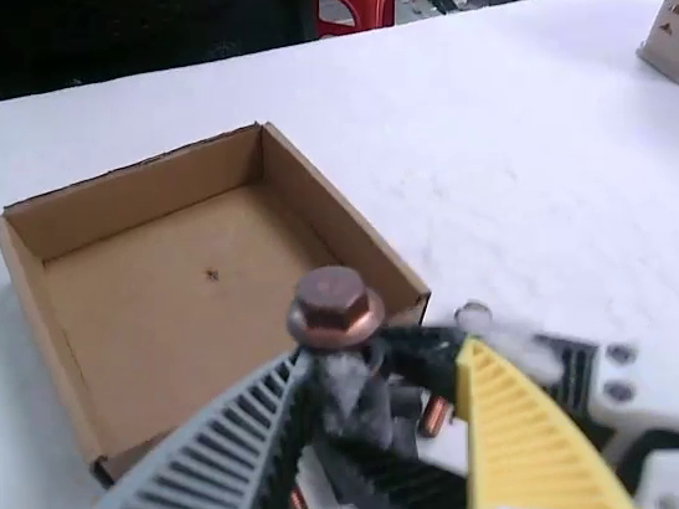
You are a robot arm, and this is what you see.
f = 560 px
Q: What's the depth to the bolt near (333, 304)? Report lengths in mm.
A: Roughly 118 mm from the viewpoint.
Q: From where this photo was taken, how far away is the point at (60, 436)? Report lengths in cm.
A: Roughly 26.0 cm from the viewpoint.
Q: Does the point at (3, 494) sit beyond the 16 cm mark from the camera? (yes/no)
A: yes
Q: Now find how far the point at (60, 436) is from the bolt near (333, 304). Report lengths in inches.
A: Looks like 8.0 in.
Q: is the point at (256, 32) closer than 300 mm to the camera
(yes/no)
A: no
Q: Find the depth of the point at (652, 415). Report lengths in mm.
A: 112 mm or so.
